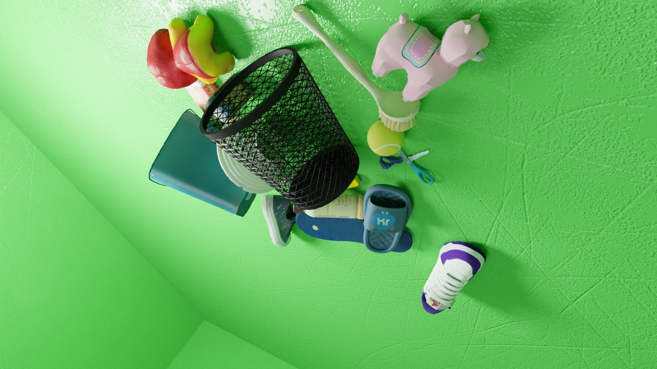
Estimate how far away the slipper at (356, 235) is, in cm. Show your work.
Opposite edges: (295, 222), (413, 242)
Real span across the view ≈ 28.7 cm
Span in the image = √((413 - 295)² + (242 - 222)²) = 120 px
Focal length ≈ 470 px
Depth = focal length × real span / span in the image = 470 × 28.7 / 120 = 112.4 cm
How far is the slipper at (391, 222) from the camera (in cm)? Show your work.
Opposite edges: (385, 184), (385, 253)
Real span across the view ≈ 14.9 cm
Span in the image = 253 - 184 = 69 px
Depth = focal length × real span / span in the image = 470 × 14.9 / 69 = 101.5 cm
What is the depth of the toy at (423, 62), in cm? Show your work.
Opposite edges: (373, 58), (484, 58)
Real span across the view ≈ 15.4 cm
Span in the image = 484 - 373 = 111 px
Depth = focal length × real span / span in the image = 470 × 15.4 / 111 = 65.2 cm
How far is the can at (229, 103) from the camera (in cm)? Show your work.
Opposite edges: (206, 106), (252, 88)
Real span across the view ≈ 10.4 cm
Span in the image = √((252 - 206)² + (106 - 88)²) = 49 px
Depth = focal length × real span / span in the image = 470 × 10.4 / 49 = 99.8 cm
